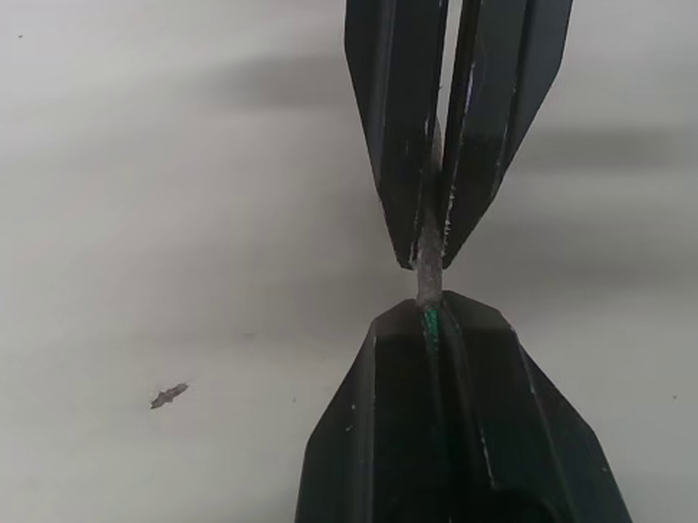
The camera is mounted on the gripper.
The surface at (510, 22) sits 8.5 centimetres from the camera.
Looking through the camera, the surface at (533, 98) is about 9.0 centimetres away.
The 3D distance between the surface at (447, 311) and the surface at (533, 98) comes to 3.8 centimetres.
The estimated depth of the surface at (559, 20) from the camera is 8.5 centimetres.
Looking through the camera, the surface at (543, 415) is about 6.5 centimetres away.
The depth of the surface at (480, 119) is 8.9 centimetres.
The vector from the surface at (543, 415) to the surface at (560, 33) has a length of 5.8 centimetres.
